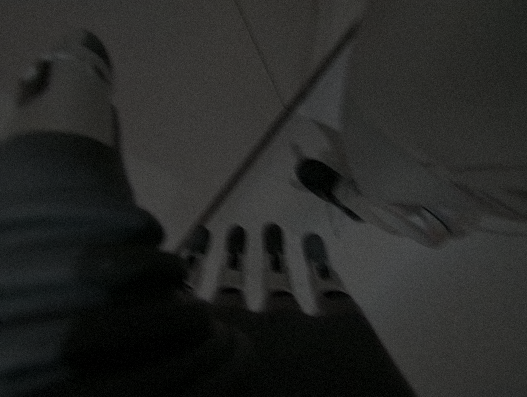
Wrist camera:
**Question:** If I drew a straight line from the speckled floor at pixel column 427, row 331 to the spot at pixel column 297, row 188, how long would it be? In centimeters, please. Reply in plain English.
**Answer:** Straight-line distance, the speckled floor at pixel column 427, row 331 to the spot at pixel column 297, row 188: 36.5 cm.

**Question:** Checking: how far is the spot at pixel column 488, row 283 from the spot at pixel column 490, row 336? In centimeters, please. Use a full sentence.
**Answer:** A string stretched from the spot at pixel column 488, row 283 to the spot at pixel column 490, row 336 would measure 9.6 cm.

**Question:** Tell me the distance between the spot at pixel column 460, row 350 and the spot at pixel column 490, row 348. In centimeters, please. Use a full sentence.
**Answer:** The spot at pixel column 460, row 350 and the spot at pixel column 490, row 348 sit about 5.0 cm from each other.

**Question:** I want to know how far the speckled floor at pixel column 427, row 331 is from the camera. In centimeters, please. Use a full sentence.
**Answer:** The camera is separated from the speckled floor at pixel column 427, row 331 by 48.7 cm.

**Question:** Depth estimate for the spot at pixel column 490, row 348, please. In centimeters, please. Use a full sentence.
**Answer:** In camera coordinates, the spot at pixel column 490, row 348 has a depth of 46.6 cm.

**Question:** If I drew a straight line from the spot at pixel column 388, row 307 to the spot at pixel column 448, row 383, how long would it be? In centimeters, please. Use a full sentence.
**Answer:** Measured point to point, the spot at pixel column 388, row 307 and the spot at pixel column 448, row 383 are 16.3 cm apart.

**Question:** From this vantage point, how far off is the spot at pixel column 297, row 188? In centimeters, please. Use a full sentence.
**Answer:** The z-distance from the camera to the spot at pixel column 297, row 188 is 56.7 cm.

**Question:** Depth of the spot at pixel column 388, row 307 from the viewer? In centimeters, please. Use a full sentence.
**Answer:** In this image, the depth of the spot at pixel column 388, row 307 is roughly 50.3 cm.

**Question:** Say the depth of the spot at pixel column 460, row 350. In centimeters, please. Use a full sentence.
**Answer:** The spot at pixel column 460, row 350 lies at roughly 47.4 cm from the camera.

